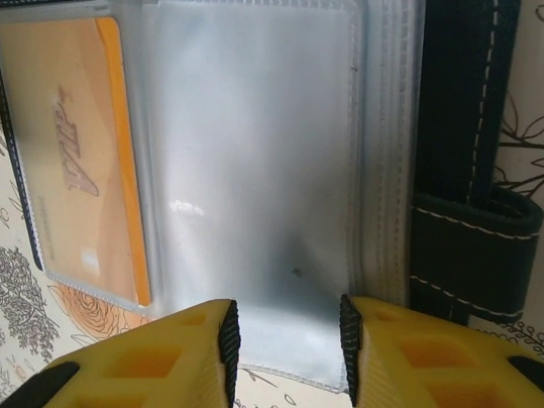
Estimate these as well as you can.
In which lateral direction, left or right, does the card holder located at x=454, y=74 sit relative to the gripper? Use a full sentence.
To bring the tool in line with the card holder located at x=454, y=74, nudge it right.

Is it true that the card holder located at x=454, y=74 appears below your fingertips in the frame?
No.

